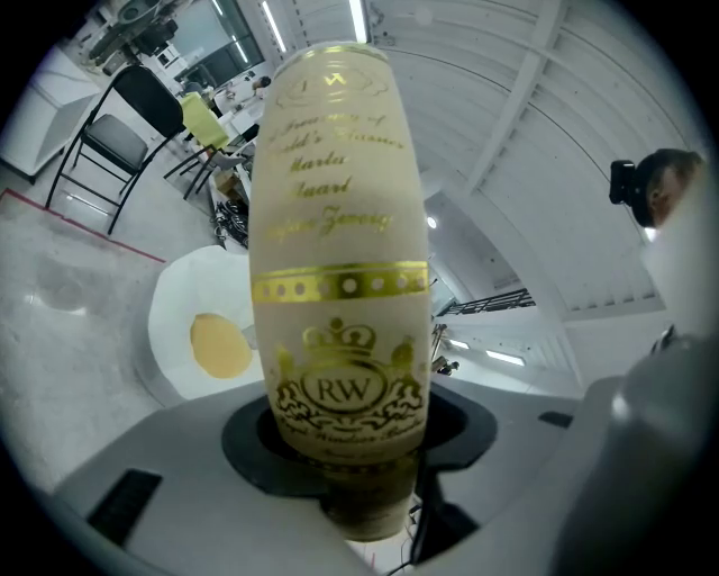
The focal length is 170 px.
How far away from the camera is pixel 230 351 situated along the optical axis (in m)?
0.753

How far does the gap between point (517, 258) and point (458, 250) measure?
6.343 metres

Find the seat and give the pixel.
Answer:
[185, 339]

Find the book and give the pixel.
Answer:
(338, 282)

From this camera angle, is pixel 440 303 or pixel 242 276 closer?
pixel 242 276

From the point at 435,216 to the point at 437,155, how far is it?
5866 mm

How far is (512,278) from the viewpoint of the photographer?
219.52 inches

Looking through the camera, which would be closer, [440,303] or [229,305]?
[229,305]

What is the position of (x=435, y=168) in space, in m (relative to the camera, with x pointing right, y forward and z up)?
(1.036, 1.932, 1.643)

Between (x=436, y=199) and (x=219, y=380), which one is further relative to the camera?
(x=436, y=199)

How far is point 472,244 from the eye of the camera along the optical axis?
6.558 meters

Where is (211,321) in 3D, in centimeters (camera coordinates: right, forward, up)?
(-79.3, 73.3, -17.9)

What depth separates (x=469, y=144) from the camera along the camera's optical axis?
1.447 m

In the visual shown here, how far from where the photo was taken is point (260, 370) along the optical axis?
0.816 meters

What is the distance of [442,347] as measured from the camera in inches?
225.64

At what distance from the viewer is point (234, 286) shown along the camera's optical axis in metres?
0.864

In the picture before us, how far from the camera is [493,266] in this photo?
20.395 ft

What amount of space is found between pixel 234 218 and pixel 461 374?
6007mm

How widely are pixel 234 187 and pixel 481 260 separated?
899.7 cm
